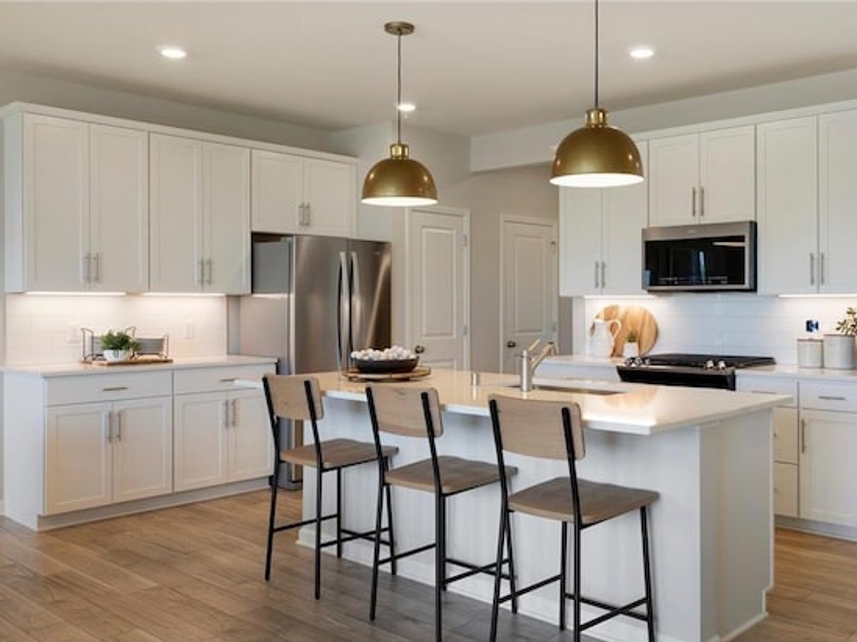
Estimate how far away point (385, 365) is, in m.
4.066
